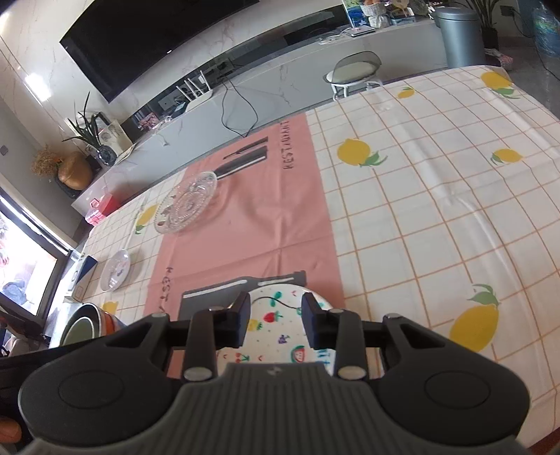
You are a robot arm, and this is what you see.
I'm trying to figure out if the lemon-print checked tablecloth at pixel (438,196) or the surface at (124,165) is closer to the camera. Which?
Comparing the lemon-print checked tablecloth at pixel (438,196) and the surface at (124,165), the smaller distance from the camera belongs to the lemon-print checked tablecloth at pixel (438,196).
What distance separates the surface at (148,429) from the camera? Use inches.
The surface at (148,429) sits 1.4 in from the camera.
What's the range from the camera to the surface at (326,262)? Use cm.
Looking through the camera, the surface at (326,262) is about 26.2 cm away.
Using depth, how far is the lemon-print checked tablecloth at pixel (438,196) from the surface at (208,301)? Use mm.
The lemon-print checked tablecloth at pixel (438,196) and the surface at (208,301) are 287 mm apart.
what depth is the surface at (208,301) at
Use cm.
The z-distance from the camera to the surface at (208,301) is 30.2 cm.
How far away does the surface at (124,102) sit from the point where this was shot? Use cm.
Seen from the camera, the surface at (124,102) lies at a depth of 148.8 cm.
